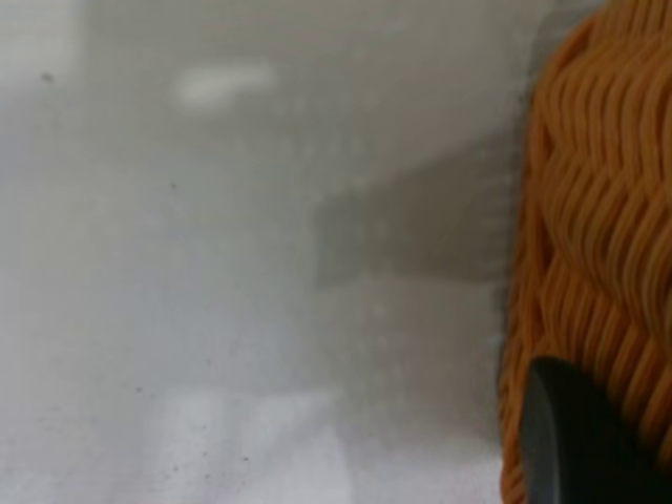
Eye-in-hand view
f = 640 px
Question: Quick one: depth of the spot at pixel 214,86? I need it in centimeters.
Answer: 13.6 cm

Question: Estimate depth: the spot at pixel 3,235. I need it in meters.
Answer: 0.136 m

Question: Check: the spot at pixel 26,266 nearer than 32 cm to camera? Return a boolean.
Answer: True

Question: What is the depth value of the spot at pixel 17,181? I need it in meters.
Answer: 0.133 m

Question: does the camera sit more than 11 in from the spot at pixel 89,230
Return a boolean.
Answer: False

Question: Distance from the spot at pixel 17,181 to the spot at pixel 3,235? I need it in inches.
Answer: 0.5 in

